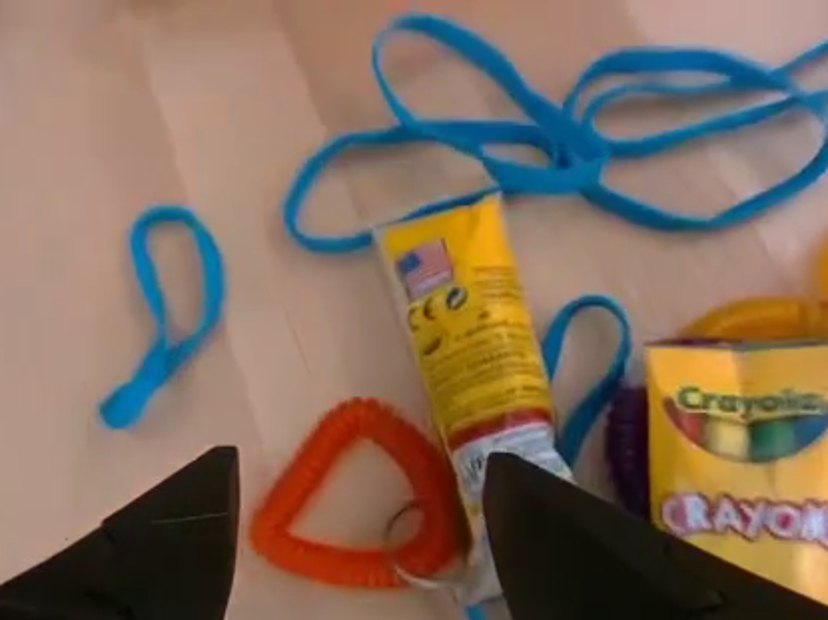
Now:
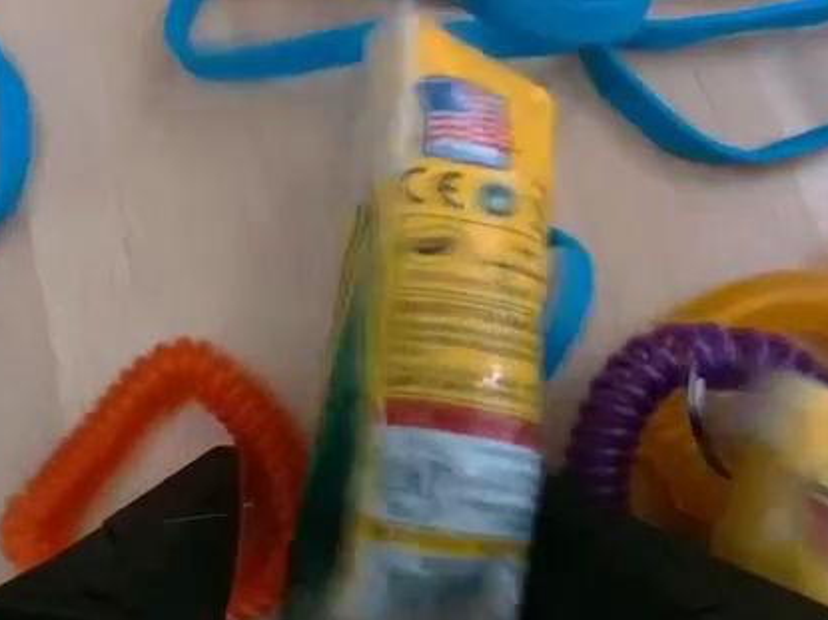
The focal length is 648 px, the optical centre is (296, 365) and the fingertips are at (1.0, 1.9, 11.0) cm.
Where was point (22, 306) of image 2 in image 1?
[231, 386]
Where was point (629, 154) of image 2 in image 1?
[631, 235]
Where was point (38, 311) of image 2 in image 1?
[242, 390]
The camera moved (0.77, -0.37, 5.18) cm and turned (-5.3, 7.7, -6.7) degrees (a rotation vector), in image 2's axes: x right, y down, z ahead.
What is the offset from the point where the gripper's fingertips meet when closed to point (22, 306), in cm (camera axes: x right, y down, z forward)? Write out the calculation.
Match in image 1: (231, 386)
Lens distortion: small
Without the rotation = (231, 386) rotated by (5.3, -7.7, 6.7) degrees = (143, 313)
Disparity in x = 143 - 22 = 121 px
Pixels from centre = 143 - 296 = -153 px
Depth = (focal length * move right - pixels from centre * move ahead) / disparity = (648 * 0.77 - (-153) * 5.18) / 121 = (498.96 - (-792.54)) / 121 = 1291.5 / 121 = 10.7 cm
Right of the camera = (x - centre x) * depth / focal length = (22 - 296) * 10.7 / 648 = -4.5 cm
Down from the camera = (y - centre y) * depth / focal length = (306 - 365) * 10.7 / 648 = -1.0 cm
From the fingertips = (right, down, depth) - fingertips = (-4.5, -1.0, 10.7) - (1.0, 1.9, 11.0) = (-5.5, -2.9, -0.3) cm
Is that point where the fingertips would close? no
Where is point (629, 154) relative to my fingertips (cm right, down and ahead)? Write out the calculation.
Match in image 1: (631, 235)
Lens distortion: small
Without the rotation = (631, 235) rotated by (5.3, -7.7, 6.7) degrees = (548, 215)
Disparity in x = 548 - 629 = -81 px
Pixels from centre = 548 - 296 = 252 px
Depth = (focal length * move right - pixels from centre * move ahead) / disparity = (648 * 0.77 - 252 * 5.18) / (-81) = (498.96 - 1305.36) / (-81) = -806.4 / (-81) = 10.0 cm
Right of the camera = (x - centre x) * depth / focal length = (629 - 296) * 10.0 / 648 = 5.1 cm
Down from the camera = (y - centre y) * depth / focal length = (154 - 365) * 10.0 / 648 = -3.3 cm
From the fingertips = (right, down, depth) - fingertips = (5.1, -3.3, 10.0) - (1.0, 1.9, 11.0) = (4.1, -5.2, -1.0) cm
Is that point where the fingertips would close? no
